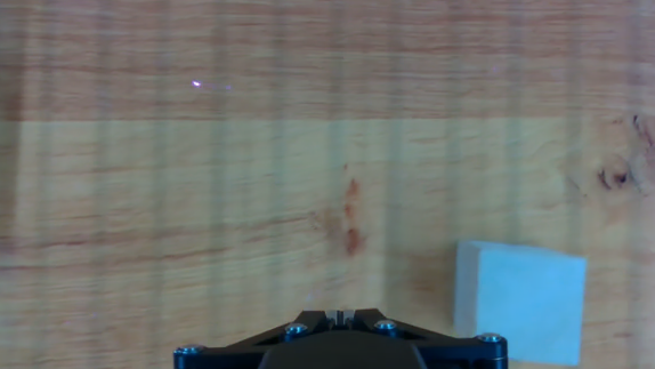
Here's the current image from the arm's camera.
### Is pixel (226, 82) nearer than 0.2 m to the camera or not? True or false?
False

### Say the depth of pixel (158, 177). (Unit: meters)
About 0.359 m

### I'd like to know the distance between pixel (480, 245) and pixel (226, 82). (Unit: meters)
About 0.200 m

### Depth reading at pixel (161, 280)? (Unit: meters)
About 0.356 m

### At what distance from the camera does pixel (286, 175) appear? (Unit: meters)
About 0.354 m

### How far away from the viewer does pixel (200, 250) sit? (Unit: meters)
About 0.355 m

